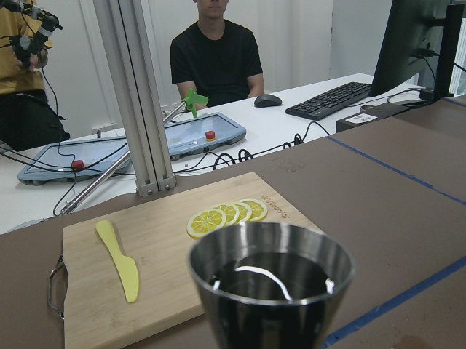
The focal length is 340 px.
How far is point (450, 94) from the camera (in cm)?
112.5
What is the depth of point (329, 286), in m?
0.112
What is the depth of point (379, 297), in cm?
37.9
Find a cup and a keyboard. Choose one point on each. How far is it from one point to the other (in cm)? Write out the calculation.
Cup: at (272, 281), depth ≈ 12.5 cm
Keyboard: at (324, 105), depth ≈ 122.2 cm
Offset across the image ≈ 43.2 cm
Depth offset = 122.2 - 12.5 = 109.7 cm
Total distance = √(offset across the image² + depth offset²) = √(43.2² + 109.7²) = 117.9 cm
